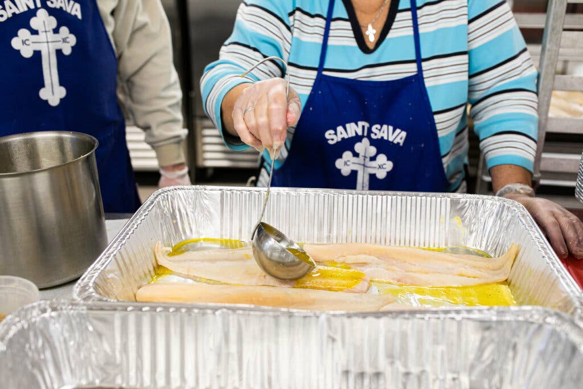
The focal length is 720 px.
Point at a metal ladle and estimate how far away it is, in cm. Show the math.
Position in the image: (272, 238)
Edges: (265, 58), (281, 278)
Apparent size = √((281 - 265)² + (278 - 58)²) = 221 px
True size ≈ 29.5 cm
Depth = focal length · true size / apparent size = 720 · 29.5 / 221 = 96.1 cm
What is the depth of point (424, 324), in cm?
79.0
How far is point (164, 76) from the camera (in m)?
1.45
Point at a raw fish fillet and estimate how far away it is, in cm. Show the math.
Position in the image: (264, 296)
Edges: (138, 291), (397, 306)
Apparent size = √((397 - 138)² + (306 - 291)²) = 259 px
True size ≈ 33.1 cm
Depth = focal length · true size / apparent size = 720 · 33.1 / 259 = 92.0 cm
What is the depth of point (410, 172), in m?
1.22
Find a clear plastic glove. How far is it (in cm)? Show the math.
Position in the image: (266, 114)
Edges: (247, 144), (286, 81)
Apparent size = √((286 - 247)² + (144 - 81)²) = 74 px
True size ≈ 9.3 cm
Depth = focal length · true size / apparent size = 720 · 9.3 / 74 = 90.5 cm
